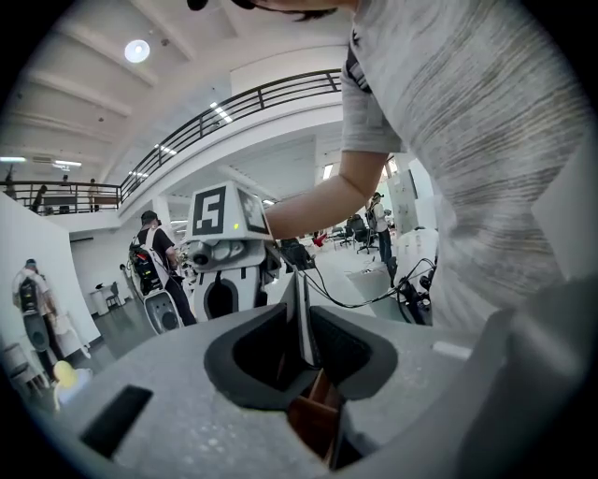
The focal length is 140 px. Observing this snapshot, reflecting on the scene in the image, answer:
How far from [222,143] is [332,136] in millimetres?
2110

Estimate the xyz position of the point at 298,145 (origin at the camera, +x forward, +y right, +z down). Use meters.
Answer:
(2.721, -0.017, -1.915)

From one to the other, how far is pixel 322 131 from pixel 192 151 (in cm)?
222.2

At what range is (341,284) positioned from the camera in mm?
678

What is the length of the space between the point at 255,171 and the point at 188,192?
6.711ft

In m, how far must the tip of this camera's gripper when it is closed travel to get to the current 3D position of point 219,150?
2.67

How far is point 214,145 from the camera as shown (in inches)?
75.31

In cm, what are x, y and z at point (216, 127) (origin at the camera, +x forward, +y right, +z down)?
(208.8, -160.0, -206.7)

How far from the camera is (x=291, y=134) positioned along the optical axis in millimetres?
1877

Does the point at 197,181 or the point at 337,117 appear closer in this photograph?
the point at 337,117

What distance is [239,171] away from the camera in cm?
319.0

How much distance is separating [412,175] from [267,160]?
308.2cm

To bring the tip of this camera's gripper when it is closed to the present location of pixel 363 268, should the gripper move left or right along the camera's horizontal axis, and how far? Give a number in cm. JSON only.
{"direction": "right", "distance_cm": 145.7}

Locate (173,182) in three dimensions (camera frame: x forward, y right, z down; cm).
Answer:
(205.1, -239.1, -98.7)

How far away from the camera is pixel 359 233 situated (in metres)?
4.29

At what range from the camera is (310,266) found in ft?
8.60

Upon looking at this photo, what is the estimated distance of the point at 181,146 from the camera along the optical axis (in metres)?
2.21

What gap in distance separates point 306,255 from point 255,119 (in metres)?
2.45

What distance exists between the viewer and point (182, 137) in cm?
214.8

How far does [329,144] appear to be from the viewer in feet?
9.47

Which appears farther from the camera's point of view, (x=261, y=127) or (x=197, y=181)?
(x=197, y=181)

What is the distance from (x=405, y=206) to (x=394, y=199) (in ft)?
1.24

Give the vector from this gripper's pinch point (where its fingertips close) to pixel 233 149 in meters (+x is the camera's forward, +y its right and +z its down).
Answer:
(1.798, -1.055, -1.409)

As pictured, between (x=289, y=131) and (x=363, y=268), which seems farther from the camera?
(x=363, y=268)
